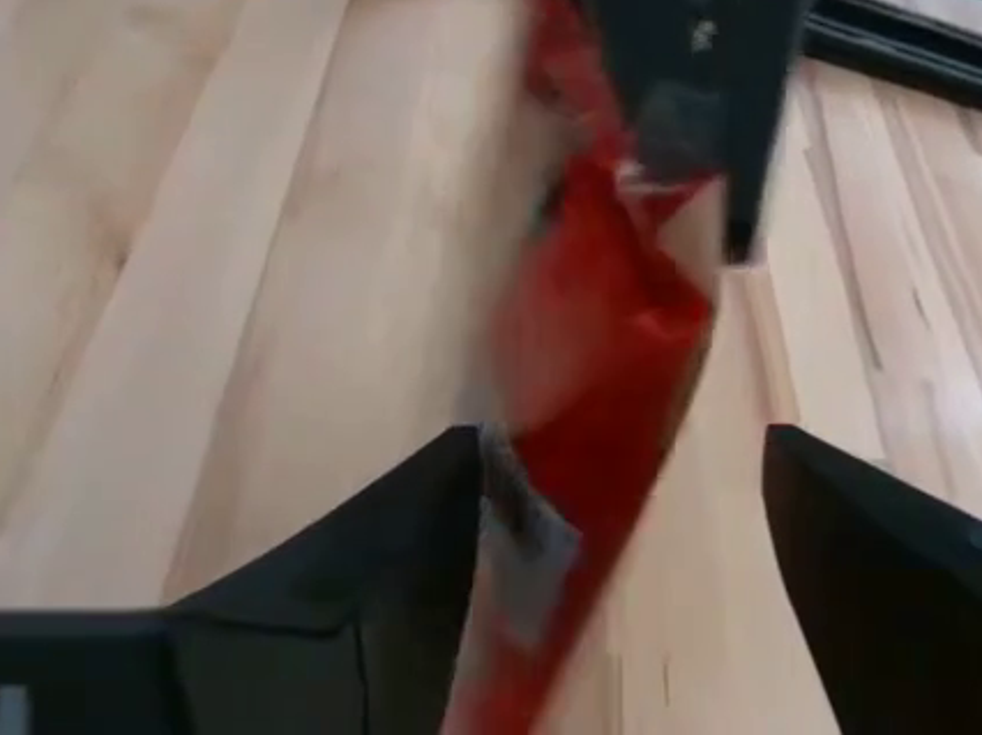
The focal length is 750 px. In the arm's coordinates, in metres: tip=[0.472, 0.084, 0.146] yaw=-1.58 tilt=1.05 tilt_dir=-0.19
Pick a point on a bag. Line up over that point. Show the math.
Bag: at (600, 344)
Spot straight below the gripper: (451, 683)
Offset right in the image ≈ -0.016 m, ignoring height (the point only appears right of the landing spot because of the viewpoint)
Offset up in the image ≈ -0.005 m, ignoring height (the point only appears above the landing spot because of the viewpoint)
Image right, in the arm's axes = (cos(yaw), sin(yaw)) = (cos(-1.58), sin(-1.58)) = (-0.009, -1.000)
Image up, in the arm's axes = (-sin(yaw), cos(yaw)) = (1.000, -0.009)
Move = offset right × image right + offset up × image up = -0.016 × (-0.009, -1.000) + (-0.005) × (1.000, -0.009) = (-0.005, 0.016) m
Goal = tip + move = (0.472, 0.084) + (-0.005, 0.016) = (0.467, 0.100) m
Length of the move = √((-0.005)² + 0.016²) = 0.017 m
Lined up before the move (within 0.02 m)? 0.017 < 0.02, so yes
